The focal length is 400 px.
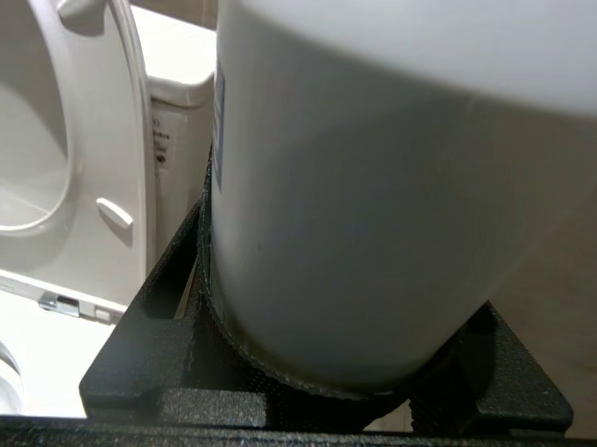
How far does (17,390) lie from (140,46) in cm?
46.6

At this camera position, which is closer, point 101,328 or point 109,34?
point 109,34

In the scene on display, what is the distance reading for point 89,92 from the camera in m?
0.344

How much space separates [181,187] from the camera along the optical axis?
0.435 m

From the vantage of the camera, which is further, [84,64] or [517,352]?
[84,64]

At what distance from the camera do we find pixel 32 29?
0.337 metres

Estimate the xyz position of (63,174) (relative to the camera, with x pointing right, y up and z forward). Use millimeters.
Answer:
(-255, 53, 413)

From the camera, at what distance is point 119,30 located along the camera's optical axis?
1.049ft

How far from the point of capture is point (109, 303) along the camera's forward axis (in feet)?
1.606

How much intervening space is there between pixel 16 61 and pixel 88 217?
166mm

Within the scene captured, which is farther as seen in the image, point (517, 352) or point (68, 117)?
point (68, 117)

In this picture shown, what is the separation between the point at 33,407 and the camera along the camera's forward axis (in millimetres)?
418

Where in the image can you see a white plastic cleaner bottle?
[364,205]

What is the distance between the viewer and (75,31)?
31.8 cm

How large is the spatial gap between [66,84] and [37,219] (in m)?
0.188

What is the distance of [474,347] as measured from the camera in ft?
0.271

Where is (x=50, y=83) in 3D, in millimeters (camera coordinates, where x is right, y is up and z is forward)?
(-237, 134, 362)

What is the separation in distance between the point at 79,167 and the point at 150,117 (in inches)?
3.79
